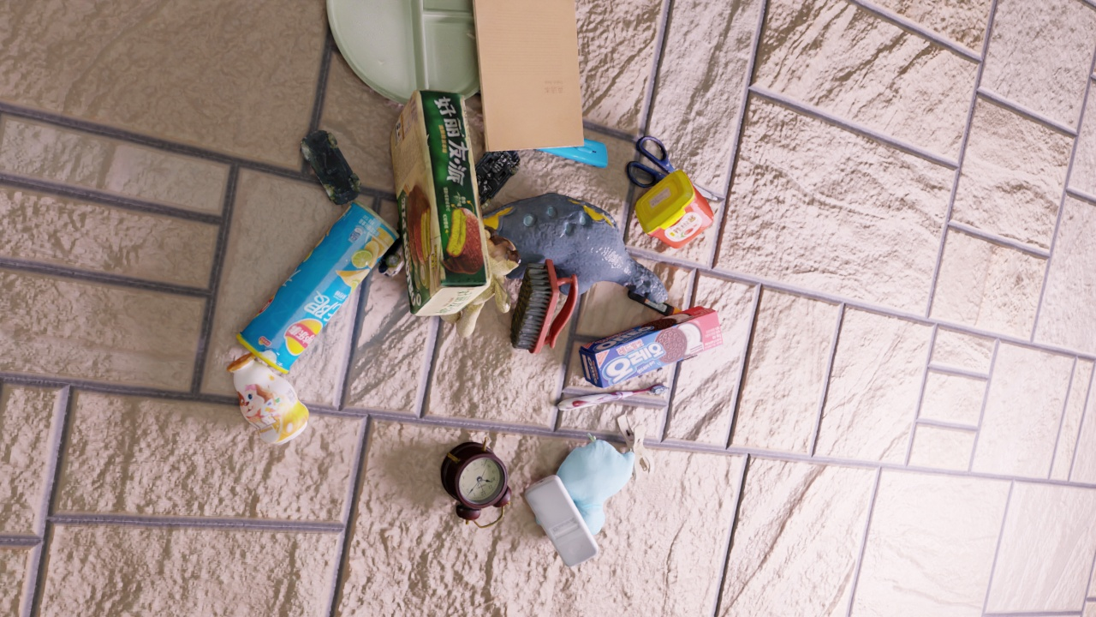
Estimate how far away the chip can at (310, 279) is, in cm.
92.2
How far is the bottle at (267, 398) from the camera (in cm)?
91.9
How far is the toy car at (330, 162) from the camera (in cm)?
93.3
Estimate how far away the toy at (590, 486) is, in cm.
113.6
